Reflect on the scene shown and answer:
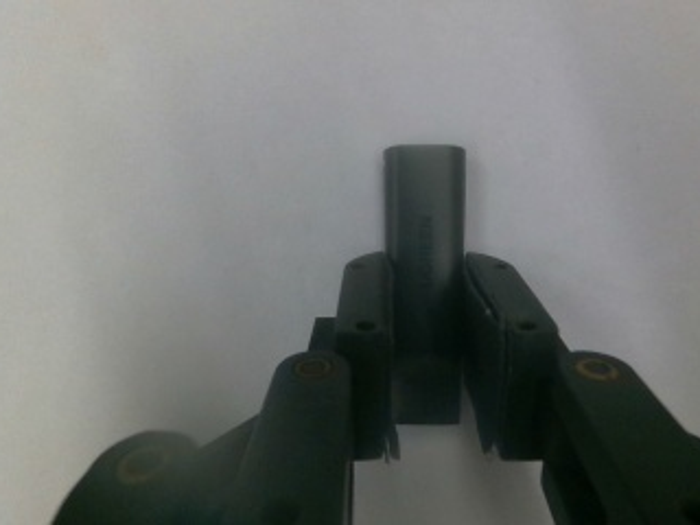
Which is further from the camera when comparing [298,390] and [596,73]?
[596,73]

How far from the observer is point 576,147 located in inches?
4.31

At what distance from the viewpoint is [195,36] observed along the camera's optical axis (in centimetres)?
12.6

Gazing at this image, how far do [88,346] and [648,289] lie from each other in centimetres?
13.7

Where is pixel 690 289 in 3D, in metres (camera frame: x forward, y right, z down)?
(0.103, 0.078, 0.006)

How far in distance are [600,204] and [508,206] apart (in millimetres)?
21

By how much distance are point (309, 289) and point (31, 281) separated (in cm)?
7.3

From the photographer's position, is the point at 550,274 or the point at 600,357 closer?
the point at 600,357

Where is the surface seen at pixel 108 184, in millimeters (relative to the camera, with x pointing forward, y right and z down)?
(127, -62, -20)

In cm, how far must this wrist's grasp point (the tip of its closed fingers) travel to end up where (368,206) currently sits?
2.4

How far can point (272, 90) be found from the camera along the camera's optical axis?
0.12 m

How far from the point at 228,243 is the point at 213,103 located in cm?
3.6

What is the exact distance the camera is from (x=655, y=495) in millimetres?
45

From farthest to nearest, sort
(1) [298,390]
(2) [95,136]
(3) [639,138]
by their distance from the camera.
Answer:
(2) [95,136], (3) [639,138], (1) [298,390]

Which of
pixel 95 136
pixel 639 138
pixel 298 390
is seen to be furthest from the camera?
pixel 95 136

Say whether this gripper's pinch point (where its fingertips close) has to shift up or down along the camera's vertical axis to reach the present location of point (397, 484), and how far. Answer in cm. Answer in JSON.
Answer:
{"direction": "down", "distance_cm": 4.6}

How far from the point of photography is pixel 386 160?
0.10 metres

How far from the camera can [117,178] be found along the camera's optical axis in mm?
126

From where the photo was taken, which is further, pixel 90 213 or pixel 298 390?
pixel 90 213

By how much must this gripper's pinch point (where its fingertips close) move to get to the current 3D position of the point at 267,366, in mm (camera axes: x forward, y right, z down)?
(6, -36, 19)

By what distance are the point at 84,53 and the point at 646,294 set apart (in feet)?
0.51

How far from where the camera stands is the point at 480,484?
0.11 meters

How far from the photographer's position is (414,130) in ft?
0.38

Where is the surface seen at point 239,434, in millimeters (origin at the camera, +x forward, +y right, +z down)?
(68, -15, 24)

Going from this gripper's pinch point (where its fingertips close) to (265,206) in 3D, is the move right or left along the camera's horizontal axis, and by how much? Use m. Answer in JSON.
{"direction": "left", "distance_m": 0.037}

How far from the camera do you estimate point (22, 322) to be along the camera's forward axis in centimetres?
12.8
